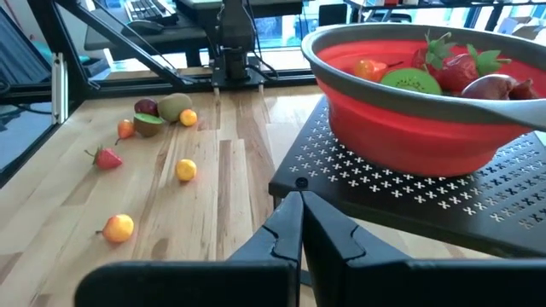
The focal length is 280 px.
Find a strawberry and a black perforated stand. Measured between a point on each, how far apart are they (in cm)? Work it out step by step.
Strawberry: at (107, 160), depth ≈ 42.9 cm
Black perforated stand: at (479, 211), depth ≈ 18.8 cm
Gap across the image ≈ 40.6 cm
Depth gap = 42.9 - 18.8 = 24.1 cm
Straight-line distance = √(gap across the image² + depth gap²) = √(40.6² + 24.1²) = 47.2 cm
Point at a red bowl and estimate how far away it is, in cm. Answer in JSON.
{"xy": [427, 136], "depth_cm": 16.9}
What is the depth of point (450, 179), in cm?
21.4
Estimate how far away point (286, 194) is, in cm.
21.2
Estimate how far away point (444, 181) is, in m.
0.213
